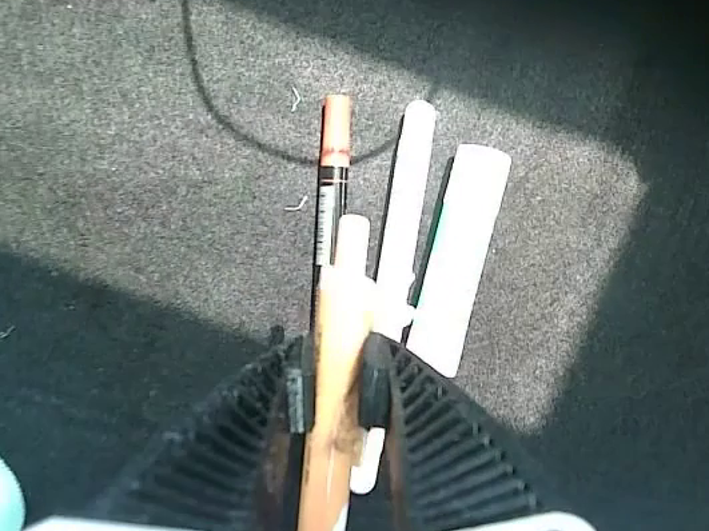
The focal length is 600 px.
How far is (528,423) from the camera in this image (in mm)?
239

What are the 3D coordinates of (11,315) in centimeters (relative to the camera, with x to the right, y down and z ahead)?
(-12.3, 1.8, 22.0)

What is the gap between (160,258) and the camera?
225 mm

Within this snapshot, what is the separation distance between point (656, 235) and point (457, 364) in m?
0.094

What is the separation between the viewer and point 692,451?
24.4 centimetres

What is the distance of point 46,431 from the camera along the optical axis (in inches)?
8.72

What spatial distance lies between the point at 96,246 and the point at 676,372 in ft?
0.750

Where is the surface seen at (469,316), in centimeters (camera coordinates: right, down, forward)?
(4.4, 2.0, 23.3)

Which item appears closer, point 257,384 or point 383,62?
point 257,384

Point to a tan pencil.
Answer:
(325,483)

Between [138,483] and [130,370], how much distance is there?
0.478 feet

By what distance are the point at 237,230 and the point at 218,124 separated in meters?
0.040

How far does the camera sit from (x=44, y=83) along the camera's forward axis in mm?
218

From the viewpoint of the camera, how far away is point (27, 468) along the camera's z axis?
22.1 centimetres

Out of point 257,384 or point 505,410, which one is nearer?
point 257,384

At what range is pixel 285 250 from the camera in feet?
0.747

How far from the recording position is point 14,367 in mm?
220
